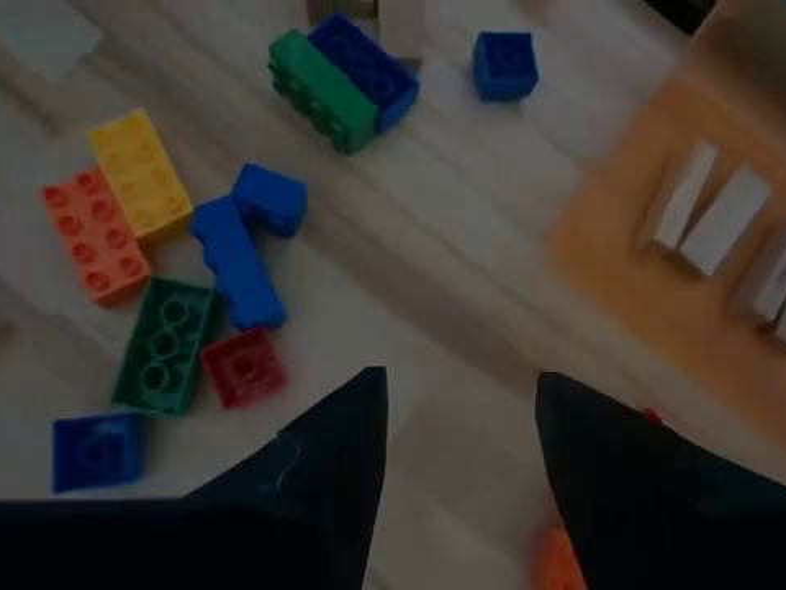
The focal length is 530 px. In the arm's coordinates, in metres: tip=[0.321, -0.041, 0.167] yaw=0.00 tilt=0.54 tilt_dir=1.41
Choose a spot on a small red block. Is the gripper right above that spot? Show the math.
Small red block: pixel (239, 359)
Spot straight below the gripper: (404, 389)
Offset right in the picture ≈ -0.082 m
Offset up in the picture ≈ 0.014 m
Picture right, in the arm's axes = (cos(yaw), sin(yaw)) = (cos(0.00), sin(0.00)) = (1.000, 0.000)
Picture up, in the arm's axes = (-sin(yaw), cos(yaw)) = (0.000, 1.000)
Move = offset right × picture right + offset up × picture up = -0.082 × (1.000, 0.000) + 0.014 × (0.000, 1.000) = (-0.082, 0.014) m
Goal = tip + move = (0.321, -0.041) + (-0.082, 0.014) = (0.239, -0.027) m
Length of the move = √((-0.082)² + 0.014²) = 0.083 m
Lined up (within 0.02 m)? 0.083 ≥ 0.02, so no
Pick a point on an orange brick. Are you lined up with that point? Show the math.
Orange brick: pixel (112, 267)
Spot straight below the gripper: (404, 389)
Offset right in the picture ≈ -0.145 m
Offset up in the picture ≈ 0.057 m
Picture right, in the arm's axes = (cos(yaw), sin(yaw)) = (cos(0.00), sin(0.00)) = (1.000, 0.000)
Picture up, in the arm's axes = (-sin(yaw), cos(yaw)) = (0.000, 1.000)
Move = offset right × picture right + offset up × picture up = -0.145 × (1.000, 0.000) + 0.057 × (0.000, 1.000) = (-0.145, 0.057) m
Goal = tip + move = (0.321, -0.041) + (-0.145, 0.057) = (0.176, 0.016) m
Length of the move = √((-0.145)² + 0.057²) = 0.156 m
Lined up (within 0.02 m)? 0.156 ≥ 0.02, so no
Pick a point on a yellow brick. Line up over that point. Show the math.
Yellow brick: pixel (148, 189)
Spot straight below the gripper: (404, 389)
Offset right in the picture ≈ -0.132 m
Offset up in the picture ≈ 0.099 m
Picture right, in the arm's axes = (cos(yaw), sin(yaw)) = (cos(0.00), sin(0.00)) = (1.000, 0.000)
Picture up, in the arm's axes = (-sin(yaw), cos(yaw)) = (0.000, 1.000)
Move = offset right × picture right + offset up × picture up = -0.132 × (1.000, 0.000) + 0.099 × (0.000, 1.000) = (-0.132, 0.099) m
Goal = tip + move = (0.321, -0.041) + (-0.132, 0.099) = (0.189, 0.058) m
Length of the move = √((-0.132)² + 0.099²) = 0.165 m
Lined up to begin with (within 0.02 m)? 0.165 ≥ 0.02, so no
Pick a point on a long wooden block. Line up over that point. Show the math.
Long wooden block: pixel (737, 204)
Spot straight below the gripper: (404, 389)
Offset right in the picture ≈ 0.198 m
Offset up in the picture ≈ 0.109 m
Picture right, in the arm's axes = (cos(yaw), sin(yaw)) = (cos(0.00), sin(0.00)) = (1.000, 0.000)
Picture up, in the arm's axes = (-sin(yaw), cos(yaw)) = (0.000, 1.000)
Move = offset right × picture right + offset up × picture up = 0.198 × (1.000, 0.000) + 0.109 × (0.000, 1.000) = (0.198, 0.109) m
Goal = tip + move = (0.321, -0.041) + (0.198, 0.109) = (0.519, 0.068) m
Length of the move = √(0.198² + 0.109²) = 0.226 m
Lined up to begin with (within 0.02 m)? 0.226 ≥ 0.02, so no
